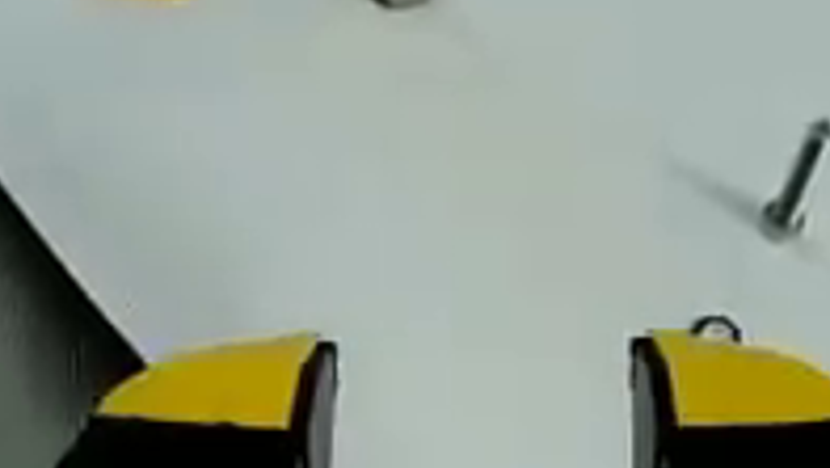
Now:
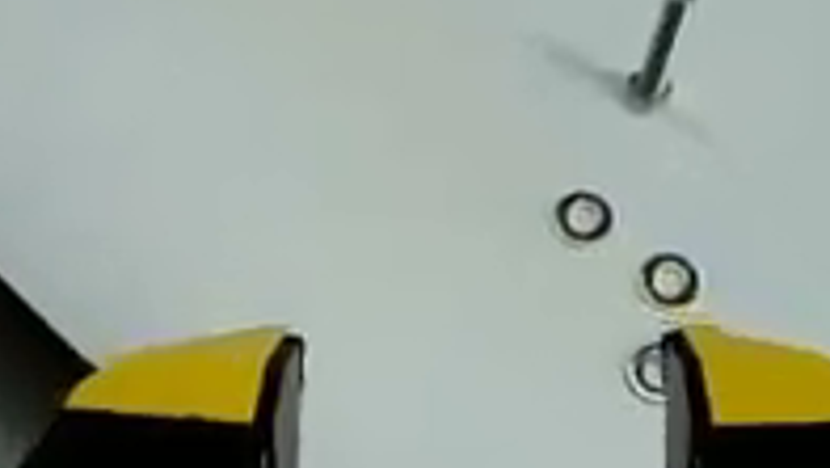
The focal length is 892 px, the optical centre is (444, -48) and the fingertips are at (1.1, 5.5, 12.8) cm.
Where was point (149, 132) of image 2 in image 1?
[301, 240]
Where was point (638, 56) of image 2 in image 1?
[774, 187]
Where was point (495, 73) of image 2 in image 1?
[630, 199]
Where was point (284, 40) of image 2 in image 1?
[436, 158]
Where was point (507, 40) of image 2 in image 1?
[645, 166]
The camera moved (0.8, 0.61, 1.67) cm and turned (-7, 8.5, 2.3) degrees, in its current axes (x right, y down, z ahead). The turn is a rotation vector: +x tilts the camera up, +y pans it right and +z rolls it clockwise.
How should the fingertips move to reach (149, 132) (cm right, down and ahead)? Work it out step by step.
Same point in image 1: (301, 240)
Lens distortion: too large to triangulate
Depth ≈ 29.8 cm
Right of the camera ≈ -10.4 cm
Down from the camera ≈ 6.3 cm
From the fingertips = (right, down, depth) - fingertips = (-10.4, 6.3, 29.8) - (1.1, 5.5, 12.8) = (-11.5, 0.8, 17.0) cm
Would the fingertips close on that exact spot? no
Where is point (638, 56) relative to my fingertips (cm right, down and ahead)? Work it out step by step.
Same point in image 1: (774, 187)
Lens distortion: too large to triangulate
Depth ≈ 32.3 cm
Right of the camera ≈ 7.2 cm
Down from the camera ≈ 3.8 cm
From the fingertips = (right, down, depth) - fingertips = (7.2, 3.8, 32.3) - (1.1, 5.5, 12.8) = (6.1, -1.7, 19.5) cm
Would the fingertips close on that exact spot? no
